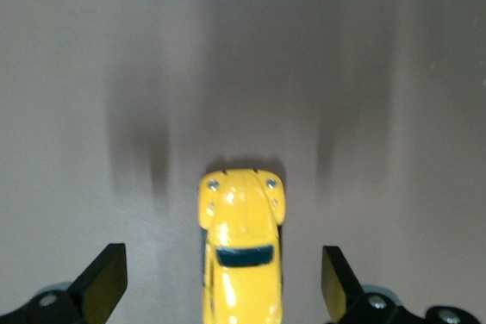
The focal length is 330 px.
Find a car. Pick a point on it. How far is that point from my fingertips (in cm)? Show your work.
Where the fingertips would meet: pixel (227, 252), depth ~ 16.4 cm
Car: pixel (239, 264), depth ~ 17.0 cm
Ahead = object depth - fingertip depth = 17.0 - 16.4 = 0.6 cm
Right of the fingertips ~ 0.6 cm
Down from the fingertips ~ 0.8 cm
Total distance = sqrt(ahead**2 + right**2 + down**2) = sqrt(0.6**2 + 0.6**2 + 0.8**2) = 1.2 cm
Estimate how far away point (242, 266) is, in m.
0.170
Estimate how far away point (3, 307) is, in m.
0.194
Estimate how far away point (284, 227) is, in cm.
20.4
